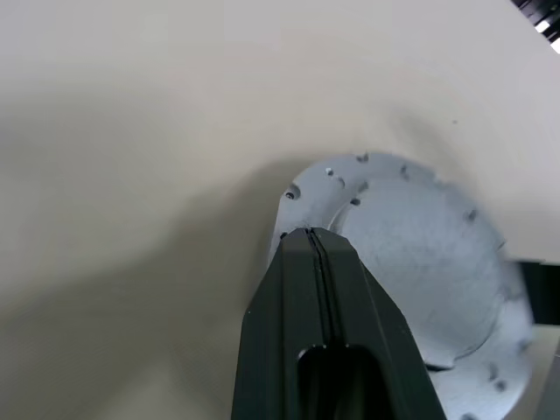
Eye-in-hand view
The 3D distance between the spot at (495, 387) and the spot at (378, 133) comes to 0.133 m.
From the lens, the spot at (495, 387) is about 0.098 m away.
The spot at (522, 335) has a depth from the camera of 0.106 m.
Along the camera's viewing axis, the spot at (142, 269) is 0.105 m out.
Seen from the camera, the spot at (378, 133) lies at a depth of 0.191 m.
